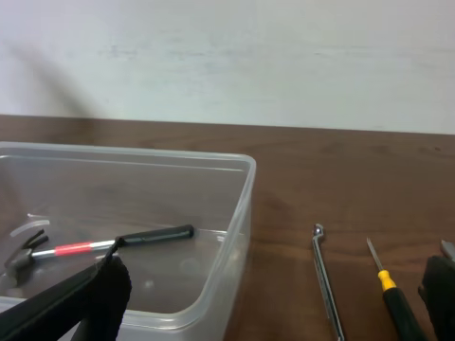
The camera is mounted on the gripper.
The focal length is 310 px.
In this wrist-cam shot, is the fat black-and-yellow screwdriver at pixel x=401, y=313 on the left or the right side of the fingers?
Right
Work out how far left or right the container at pixel x=93, y=193 is from the claw. (in cm)
20.9 cm left
To aim straight at the fat black-and-yellow screwdriver at pixel x=401, y=313, how far up or down in the gripper's own frame should the gripper travel, in cm?
14.3 cm down
